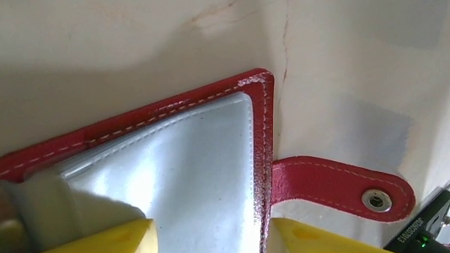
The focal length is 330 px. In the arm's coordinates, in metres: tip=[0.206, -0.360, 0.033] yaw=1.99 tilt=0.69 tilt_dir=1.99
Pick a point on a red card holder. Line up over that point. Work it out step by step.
Red card holder: pixel (334, 184)
Spot straight below the gripper: (195, 220)
Error right in the image: about 0.057 m
Error up in the image: about -0.008 m (measured parallel to the ground, though from here the point appears above the landing spot)
Image right, in the arm's axes = (cos(yaw), sin(yaw)) = (cos(1.99), sin(1.99)) = (-0.407, 0.913)
Image up, in the arm's axes = (-sin(yaw), cos(yaw)) = (-0.913, -0.407)
Move = error right * image right + error up * image up = 0.057 * (-0.407, 0.913) + (-0.008) * (-0.913, -0.407) = (-0.016, 0.055) m
Goal = tip + move = (0.206, -0.360) + (-0.016, 0.055) = (0.190, -0.305) m
Distance to move = sqrt((-0.016)^2 + 0.055^2) = 0.057 m
Already lined up (within 0.02 m)? 0.057 >= 0.02, so no
